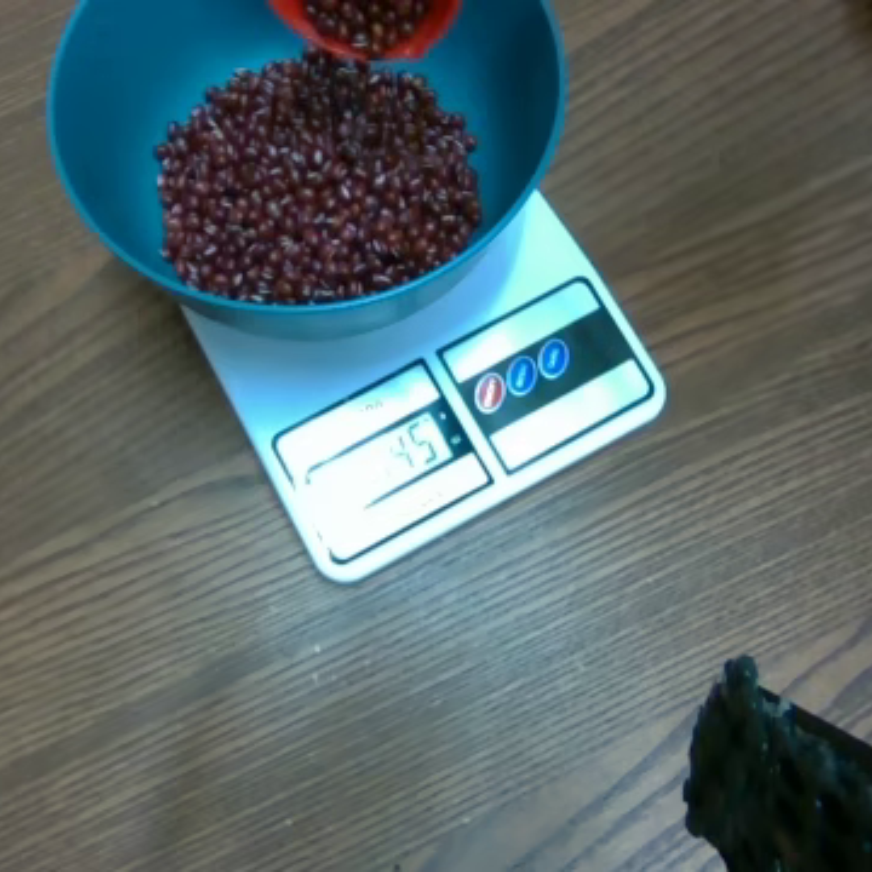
> I want to know the distance between the gripper fingertips and the scale at (541, 398). Use cm.
23.0 cm
> Tell me how to nudge the arm so it's aiming right at the bowl at (102, 122). Use cm.
left by 8.3 cm, then up by 5.0 cm
> What is the projected distance from the fingertips to the bowl at (102, 122) along the approach direction? Use cm.
23.0 cm
